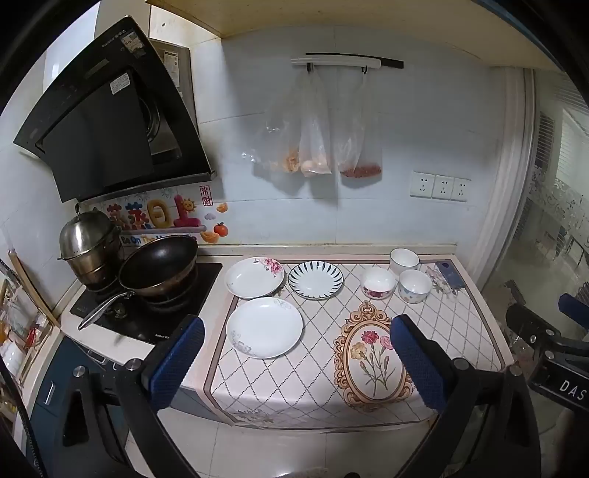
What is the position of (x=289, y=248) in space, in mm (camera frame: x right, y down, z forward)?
(-19, -6, 860)

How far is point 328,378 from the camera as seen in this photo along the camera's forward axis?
18.32 inches

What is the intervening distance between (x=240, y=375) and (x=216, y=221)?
565 millimetres

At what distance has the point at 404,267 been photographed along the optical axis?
27.33 inches

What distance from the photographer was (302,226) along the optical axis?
2.672 feet

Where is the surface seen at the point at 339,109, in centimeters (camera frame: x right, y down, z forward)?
(12.9, -40.3, 54.5)

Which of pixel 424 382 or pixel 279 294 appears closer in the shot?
pixel 424 382

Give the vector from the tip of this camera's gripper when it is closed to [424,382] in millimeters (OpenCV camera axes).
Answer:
(56, 22, -58)

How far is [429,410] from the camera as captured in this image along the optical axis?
446mm

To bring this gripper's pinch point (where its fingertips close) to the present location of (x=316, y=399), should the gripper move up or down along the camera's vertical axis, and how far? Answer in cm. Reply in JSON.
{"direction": "down", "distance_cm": 29.9}

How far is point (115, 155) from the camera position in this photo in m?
0.459

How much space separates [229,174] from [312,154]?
0.989ft

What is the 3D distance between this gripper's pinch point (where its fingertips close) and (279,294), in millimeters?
589

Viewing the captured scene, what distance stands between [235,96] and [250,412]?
0.892 m

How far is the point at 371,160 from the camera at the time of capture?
0.624 meters

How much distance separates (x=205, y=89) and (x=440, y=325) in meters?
1.019

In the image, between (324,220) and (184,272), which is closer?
(184,272)

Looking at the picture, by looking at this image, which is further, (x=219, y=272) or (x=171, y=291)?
(x=219, y=272)

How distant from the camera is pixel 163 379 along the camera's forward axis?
0.224 ft

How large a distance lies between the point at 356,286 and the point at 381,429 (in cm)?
52.3

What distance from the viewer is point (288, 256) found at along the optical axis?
86.3cm

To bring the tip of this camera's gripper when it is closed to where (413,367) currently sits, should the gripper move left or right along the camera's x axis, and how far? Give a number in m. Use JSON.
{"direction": "right", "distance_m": 0.055}

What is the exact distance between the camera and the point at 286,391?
1.451 ft

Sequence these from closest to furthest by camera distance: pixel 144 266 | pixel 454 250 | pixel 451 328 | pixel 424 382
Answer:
pixel 424 382, pixel 451 328, pixel 144 266, pixel 454 250

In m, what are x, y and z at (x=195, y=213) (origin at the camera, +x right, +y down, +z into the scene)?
(-0.382, -0.144, 0.804)

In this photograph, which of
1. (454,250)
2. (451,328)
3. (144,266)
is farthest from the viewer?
(454,250)

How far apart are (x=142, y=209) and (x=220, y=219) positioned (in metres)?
0.382
